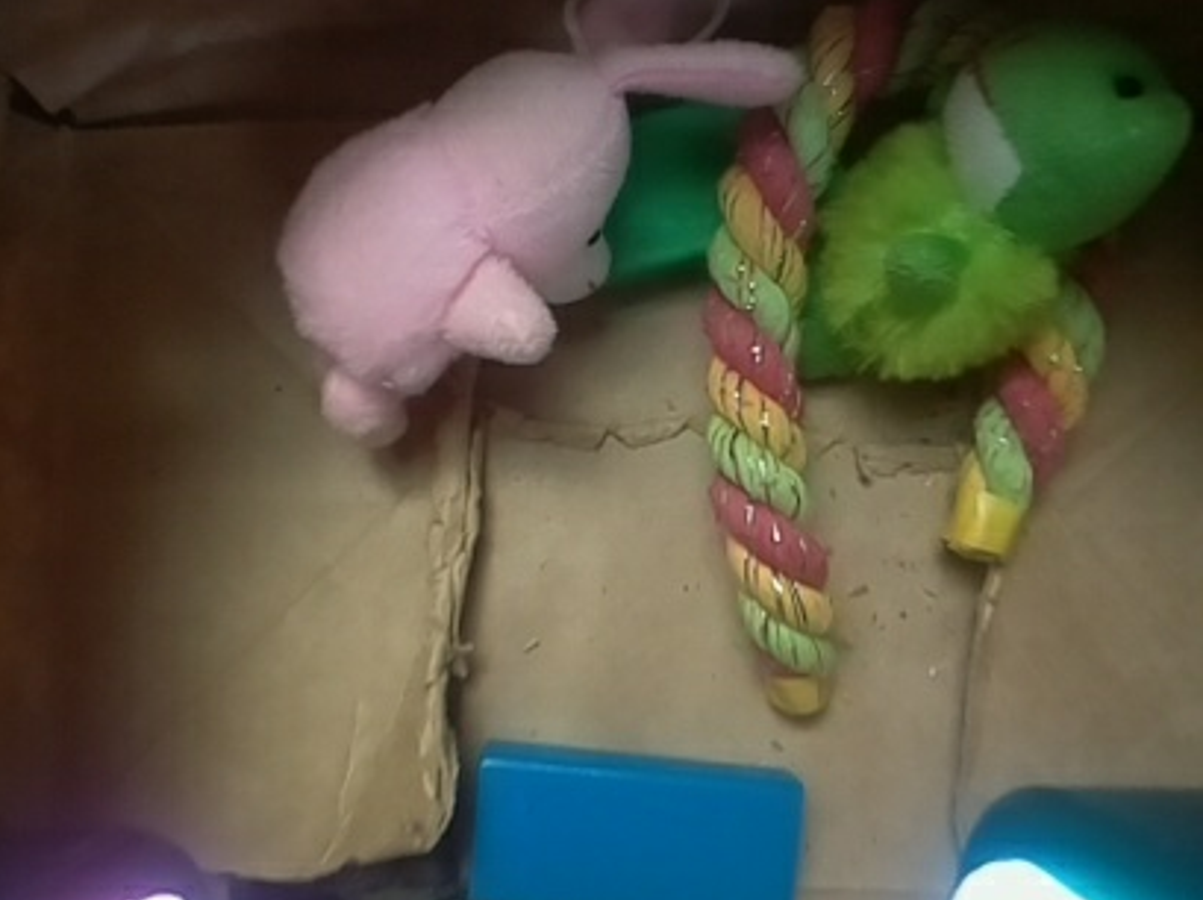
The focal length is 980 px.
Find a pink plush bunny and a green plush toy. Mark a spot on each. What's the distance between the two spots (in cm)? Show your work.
Pink plush bunny: at (457, 225), depth ≈ 15.5 cm
Green plush toy: at (995, 225), depth ≈ 15.4 cm
Difference across the image ≈ 8.7 cm
Depth difference = 15.5 - 15.4 = 0.1 cm
Distance = √(difference across the image² + depth difference²) = √(8.7² + 0.1²) = 8.7 cm
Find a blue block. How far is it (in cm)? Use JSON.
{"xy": [636, 836], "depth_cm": 18.9}
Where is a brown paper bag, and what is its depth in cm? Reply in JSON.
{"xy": [98, 563], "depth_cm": 20.8}
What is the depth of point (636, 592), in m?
0.201
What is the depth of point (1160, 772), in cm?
18.7
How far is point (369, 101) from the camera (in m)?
0.202
